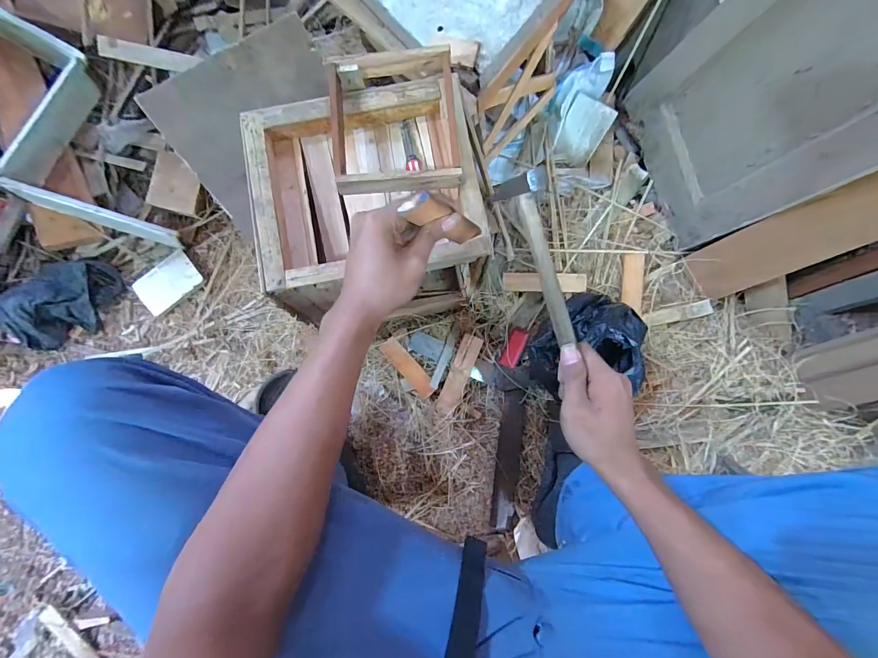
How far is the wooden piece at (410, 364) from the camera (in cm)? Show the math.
Endpoints: (384, 341), (432, 394)
Real size ≈ 13.1 cm
Size in pixels = √((432 - 384)² + (394 - 341)²) = 72 px
Focal length ≈ 370 px
Depth = focal length · real size / size in pixels = 370 · 13.1 / 72 = 67.3 cm
